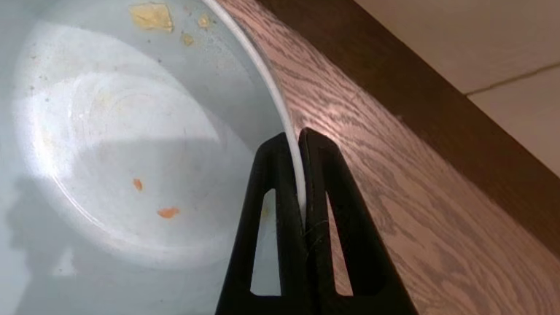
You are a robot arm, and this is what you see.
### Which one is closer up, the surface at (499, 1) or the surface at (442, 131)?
surface at (499, 1)

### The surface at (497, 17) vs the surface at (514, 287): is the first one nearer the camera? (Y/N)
Y

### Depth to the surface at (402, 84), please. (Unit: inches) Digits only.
27.0

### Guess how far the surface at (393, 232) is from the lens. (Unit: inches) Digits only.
26.7

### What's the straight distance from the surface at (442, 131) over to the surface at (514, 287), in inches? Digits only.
9.7

